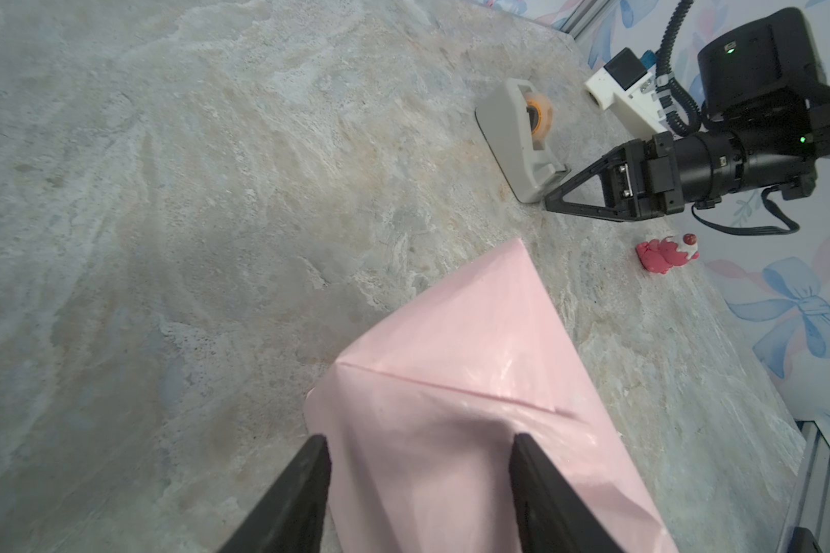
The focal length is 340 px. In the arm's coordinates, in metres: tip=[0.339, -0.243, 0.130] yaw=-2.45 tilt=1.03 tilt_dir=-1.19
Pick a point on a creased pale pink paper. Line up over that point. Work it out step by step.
Creased pale pink paper: at (466, 371)
Spot straight below the gripper: (419, 453)
Offset right in the image ≈ 0.012 m
Offset up in the image ≈ 0.020 m
Image right, in the arm's axes = (cos(yaw), sin(yaw)) = (cos(-2.45), sin(-2.45)) = (-0.770, -0.638)
Image up, in the arm's axes = (-sin(yaw), cos(yaw)) = (0.638, -0.770)
Move = offset right · image right + offset up · image up = 0.012 · (-0.770, -0.638) + 0.020 · (0.638, -0.770) = (0.004, -0.023) m
New position = tip + move = (0.339, -0.243) + (0.004, -0.023) = (0.343, -0.266) m
Length of the move = √(0.004² + (-0.023)²) = 0.023 m
Lined up to begin with (within 0.02 m)? 0.023 ≥ 0.02, so no
